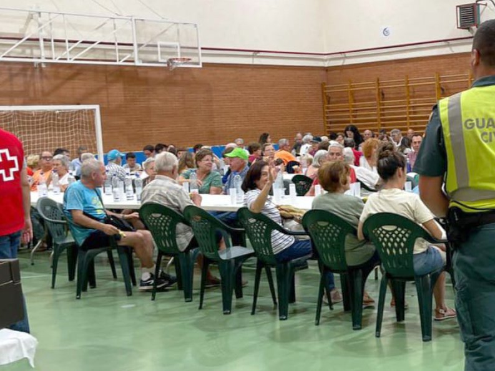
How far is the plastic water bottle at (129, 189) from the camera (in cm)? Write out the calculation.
Endpoints: (127, 176), (131, 200)
Actual span ≈ 27.5 cm
Span in pixels = √((131 - 127)² + (200 - 176)²) = 24 px
Focal length ≈ 670 px
Depth = focal length × actual span / span in pixels = 670 × 27.5 / 24 = 767.7 cm
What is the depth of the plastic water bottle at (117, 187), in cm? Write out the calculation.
Endpoints: (117, 177), (118, 201)
Actual span ≈ 27.7 cm
Span in pixels = √((118 - 117)² + (201 - 177)²) = 24 px
Depth = focal length × actual span / span in pixels = 670 × 27.7 / 24 = 773.3 cm
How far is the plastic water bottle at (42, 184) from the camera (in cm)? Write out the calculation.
Endpoints: (42, 175), (41, 196)
Actual span ≈ 29.1 cm
Span in pixels = √((42 - 41)² + (196 - 175)²) = 21 px
Depth = focal length × actual span / span in pixels = 670 × 29.1 / 21 = 928.4 cm
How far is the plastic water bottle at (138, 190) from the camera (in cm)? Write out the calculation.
Endpoints: (137, 177), (139, 200)
Actual span ≈ 26.8 cm
Span in pixels = √((139 - 137)² + (200 - 177)²) = 23 px
Depth = focal length × actual span / span in pixels = 670 × 26.8 / 23 = 780.7 cm
